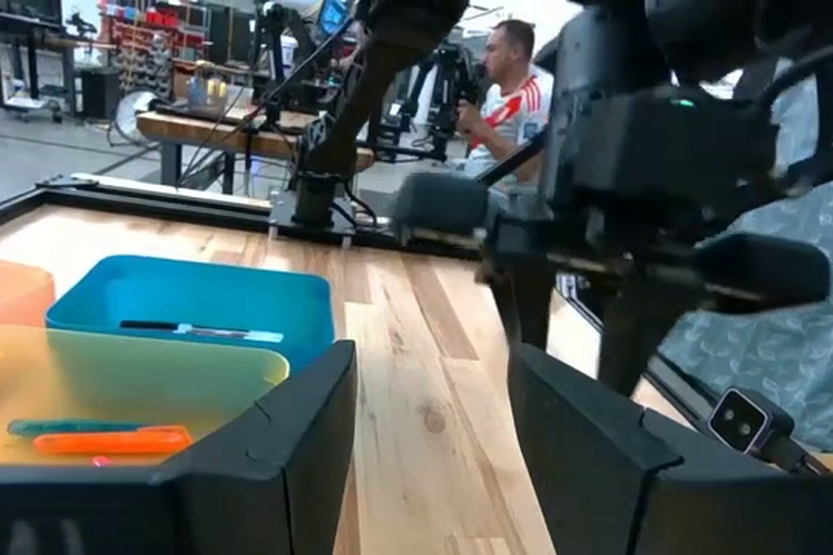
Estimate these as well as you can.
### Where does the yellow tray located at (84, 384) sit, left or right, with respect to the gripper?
left

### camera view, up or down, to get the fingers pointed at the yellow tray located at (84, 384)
down

